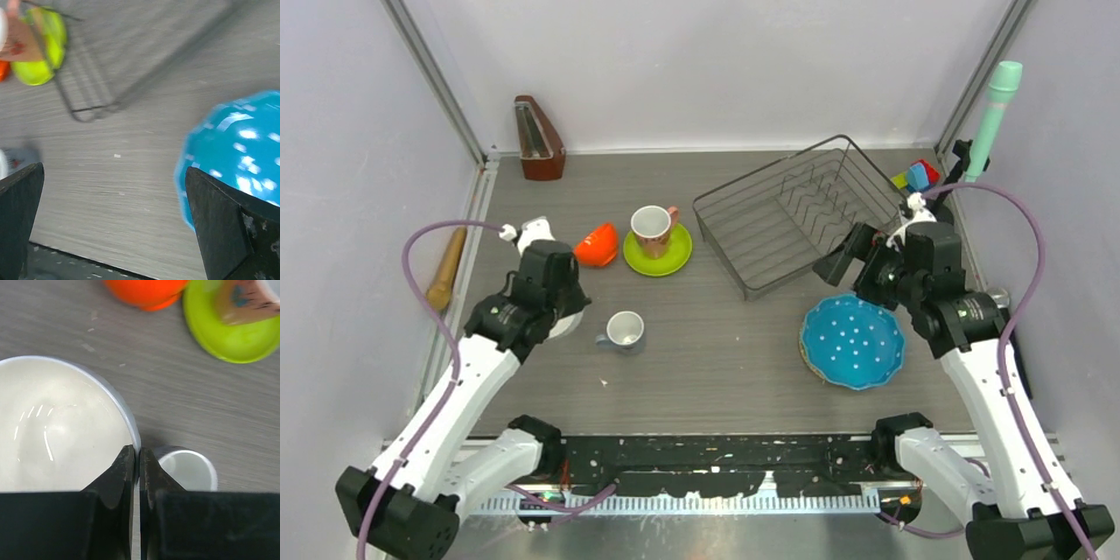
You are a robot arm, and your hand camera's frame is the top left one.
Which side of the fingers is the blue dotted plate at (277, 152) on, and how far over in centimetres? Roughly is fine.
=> Estimate: 17 cm right.
